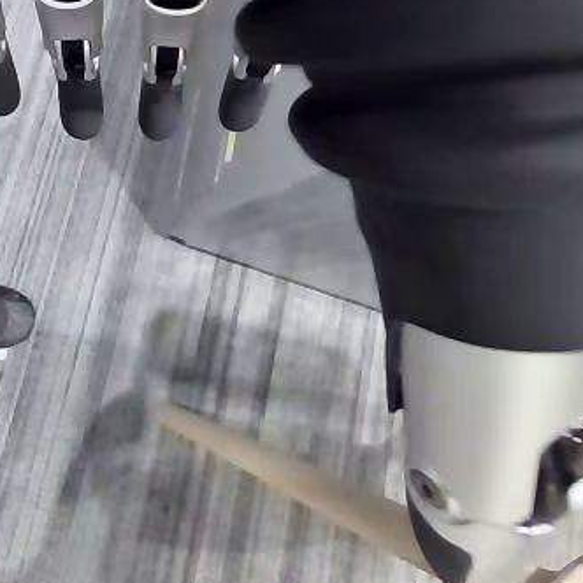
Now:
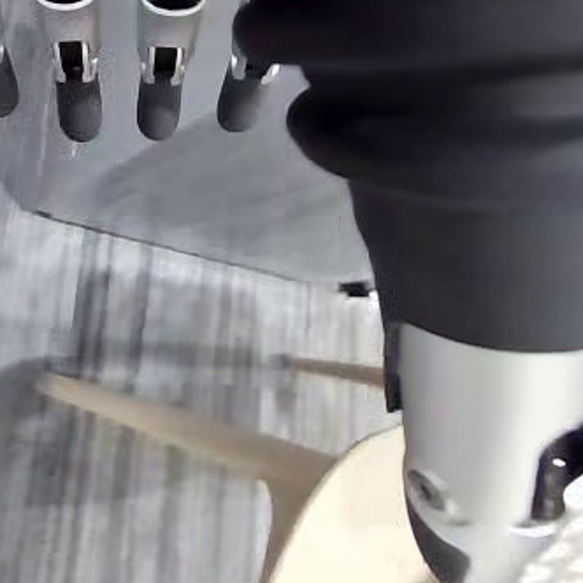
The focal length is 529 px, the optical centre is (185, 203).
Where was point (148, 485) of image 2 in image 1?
[268, 542]
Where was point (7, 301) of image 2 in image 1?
[134, 324]
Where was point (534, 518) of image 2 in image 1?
on the gripper
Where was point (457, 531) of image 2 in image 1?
on the gripper
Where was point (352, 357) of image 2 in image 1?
hidden
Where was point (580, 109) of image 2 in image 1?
on the gripper
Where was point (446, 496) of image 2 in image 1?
on the gripper
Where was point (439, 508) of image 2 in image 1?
on the gripper
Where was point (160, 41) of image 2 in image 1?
on the gripper
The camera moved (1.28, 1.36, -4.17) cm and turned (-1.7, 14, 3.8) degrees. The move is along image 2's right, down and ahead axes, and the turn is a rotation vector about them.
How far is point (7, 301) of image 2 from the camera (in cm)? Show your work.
Match in image 1: (134, 324)
Lens distortion: small
With the camera's turn undone = (134, 324) rotated by (1.7, -14, -3.8) degrees = (7, 321)
Disparity in y = 321 - 301 = 20 px
Pixels from centre = 321 - 203 = 118 px
Depth = (focal length · move down - pixels from centre · move ahead) / disparity = (529 · 1.36 - 118 · (-4.17)) / 20 = (719.44 - (-492.06)) / 20 = 1211.5 / 20 = 60.6 cm
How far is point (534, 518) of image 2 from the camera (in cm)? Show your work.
Match in image 1: it moves with the camera, so can't triangulate
Estimated depth ≈ 7.8 cm
